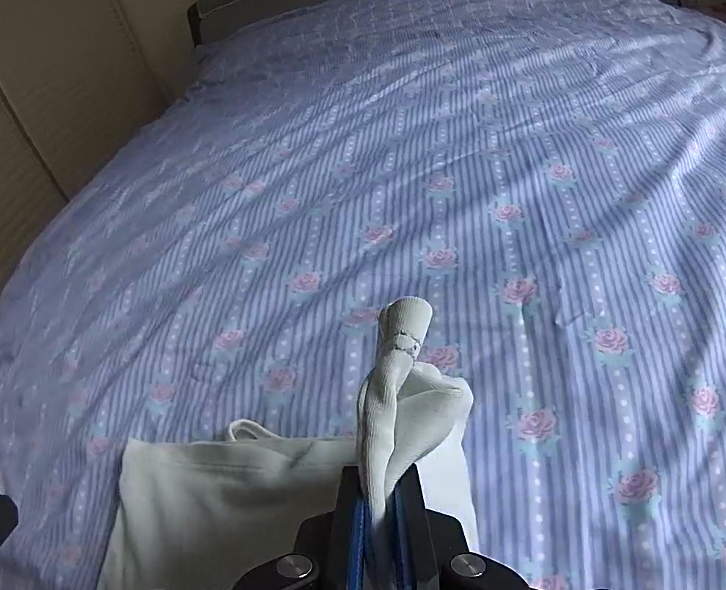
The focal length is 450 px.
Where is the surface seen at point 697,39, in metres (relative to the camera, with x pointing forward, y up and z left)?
(0.668, 0.598, -0.712)

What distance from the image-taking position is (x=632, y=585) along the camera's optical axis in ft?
0.47

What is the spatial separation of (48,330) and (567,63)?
78.2cm

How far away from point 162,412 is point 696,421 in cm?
34.5

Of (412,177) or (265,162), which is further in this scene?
(265,162)

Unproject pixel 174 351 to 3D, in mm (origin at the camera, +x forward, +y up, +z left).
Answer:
(330, -41, 148)

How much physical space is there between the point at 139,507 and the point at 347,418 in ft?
0.49

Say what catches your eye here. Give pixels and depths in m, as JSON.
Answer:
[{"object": "white garment", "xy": [224, 489], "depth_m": 0.239}]

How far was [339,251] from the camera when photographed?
0.35 metres

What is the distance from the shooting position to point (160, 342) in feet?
1.10

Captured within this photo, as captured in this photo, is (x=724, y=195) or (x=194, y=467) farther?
(x=724, y=195)

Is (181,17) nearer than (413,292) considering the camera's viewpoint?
No

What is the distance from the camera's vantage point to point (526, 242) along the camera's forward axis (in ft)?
1.00

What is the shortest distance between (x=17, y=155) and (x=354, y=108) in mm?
1369

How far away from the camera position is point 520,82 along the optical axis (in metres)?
0.52

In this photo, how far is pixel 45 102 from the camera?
4.237 ft

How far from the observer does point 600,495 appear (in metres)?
0.18

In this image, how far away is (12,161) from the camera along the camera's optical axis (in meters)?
1.17
